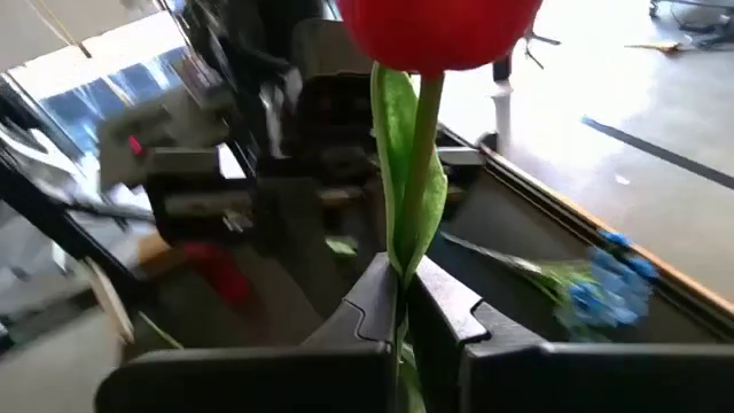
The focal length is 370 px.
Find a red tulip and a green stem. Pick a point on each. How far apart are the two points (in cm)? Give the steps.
Red tulip: pixel (427, 36), depth: about 6.8 cm
Green stem: pixel (431, 84), depth: about 7.7 cm
Gap in the image plane: about 0.7 cm
Depth gap = 7.7 - 6.8 = 0.9 cm
Total distance = sqrt(gap in the image plane^2 + depth gap^2) = sqrt(0.7^2 + 0.9^2) = 1.1 cm
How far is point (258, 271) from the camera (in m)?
0.69
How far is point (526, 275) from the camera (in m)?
0.55
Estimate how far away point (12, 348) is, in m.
0.68
